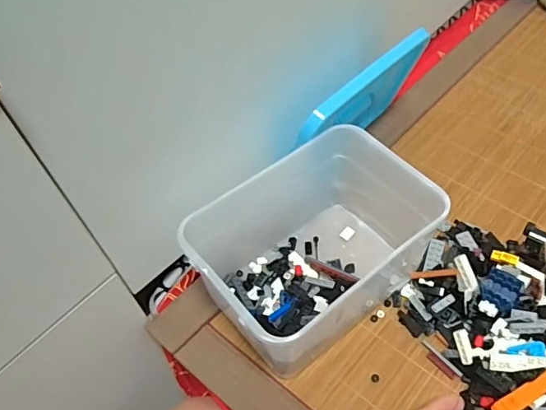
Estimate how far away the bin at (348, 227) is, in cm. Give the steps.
Edge pixels: (221, 311), (405, 161)
Physical size ≈ 23.3 cm
Size in the image = √((405 - 221)² + (311 - 161)²) = 237 px
Focal length ≈ 480 px
Distance = focal length · physical size / size in the image = 480 · 23.3 / 237 = 47.2 cm
